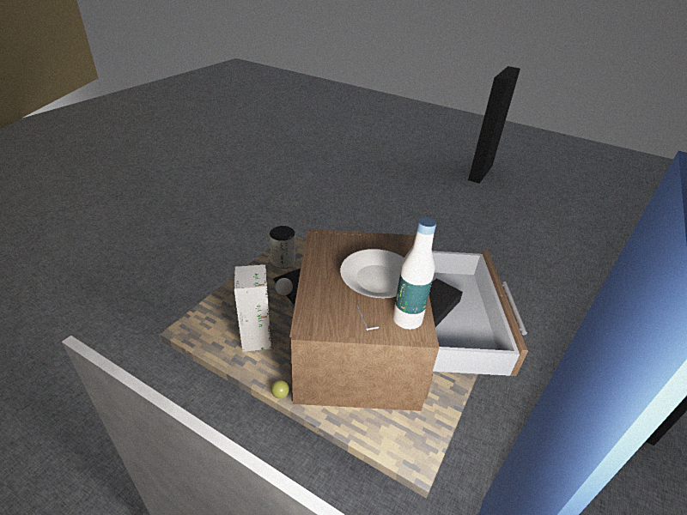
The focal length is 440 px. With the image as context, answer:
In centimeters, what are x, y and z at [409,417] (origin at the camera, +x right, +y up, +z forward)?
(14.1, -34.3, 93.5)

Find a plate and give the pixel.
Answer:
[373, 272]

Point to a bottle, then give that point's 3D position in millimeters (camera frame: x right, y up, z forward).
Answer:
(416, 277), at (129, -36, 776)

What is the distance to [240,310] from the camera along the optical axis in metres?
0.965

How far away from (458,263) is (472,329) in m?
0.200

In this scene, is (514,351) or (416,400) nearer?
(514,351)

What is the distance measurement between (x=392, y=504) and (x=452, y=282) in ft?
3.359

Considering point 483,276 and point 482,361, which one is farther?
point 483,276

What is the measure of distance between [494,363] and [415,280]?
265mm

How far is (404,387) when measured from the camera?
2.947 feet

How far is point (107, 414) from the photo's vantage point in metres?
0.966

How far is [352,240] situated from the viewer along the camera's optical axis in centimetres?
108.0

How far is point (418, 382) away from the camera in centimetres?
88.6

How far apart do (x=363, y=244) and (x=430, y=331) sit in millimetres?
306

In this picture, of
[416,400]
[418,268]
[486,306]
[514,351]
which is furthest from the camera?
[486,306]

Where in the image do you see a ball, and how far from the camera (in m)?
[280,389], 0.931 m

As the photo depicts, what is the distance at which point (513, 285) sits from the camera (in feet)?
8.879

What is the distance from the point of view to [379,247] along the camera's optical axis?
106.4 cm

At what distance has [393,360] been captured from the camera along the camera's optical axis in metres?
0.847

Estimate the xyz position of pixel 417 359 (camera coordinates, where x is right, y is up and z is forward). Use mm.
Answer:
(143, -197, 842)
